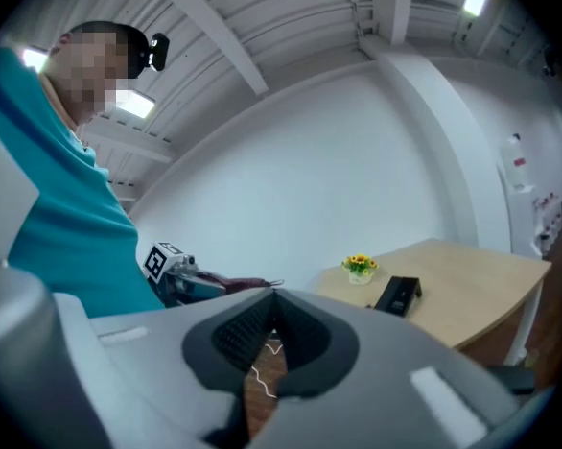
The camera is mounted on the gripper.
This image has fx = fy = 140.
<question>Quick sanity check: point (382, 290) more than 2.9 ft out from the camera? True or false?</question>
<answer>false</answer>
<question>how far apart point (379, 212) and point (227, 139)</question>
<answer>roughly 5.8 ft</answer>
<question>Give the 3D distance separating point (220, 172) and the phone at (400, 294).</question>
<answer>roughly 6.0 ft</answer>
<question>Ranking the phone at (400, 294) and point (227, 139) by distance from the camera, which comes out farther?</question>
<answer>point (227, 139)</answer>
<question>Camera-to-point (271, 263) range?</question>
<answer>roughly 4.5 ft</answer>
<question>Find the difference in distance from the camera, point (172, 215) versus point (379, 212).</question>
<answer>roughly 2.8 ft</answer>
